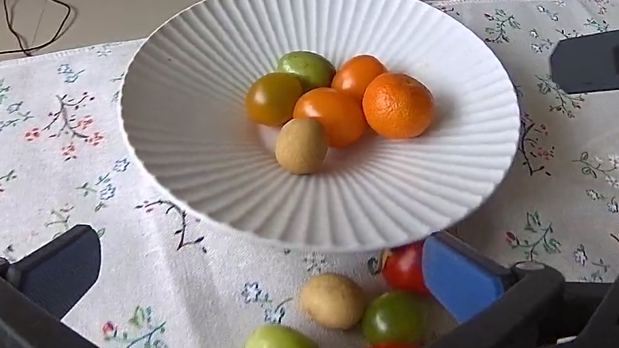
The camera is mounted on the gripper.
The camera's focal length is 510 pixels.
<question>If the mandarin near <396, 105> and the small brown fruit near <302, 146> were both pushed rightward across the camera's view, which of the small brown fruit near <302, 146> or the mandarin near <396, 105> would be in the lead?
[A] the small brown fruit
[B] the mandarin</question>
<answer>[B] the mandarin</answer>
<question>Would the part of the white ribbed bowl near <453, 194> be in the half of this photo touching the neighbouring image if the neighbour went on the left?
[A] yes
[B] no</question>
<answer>[B] no</answer>
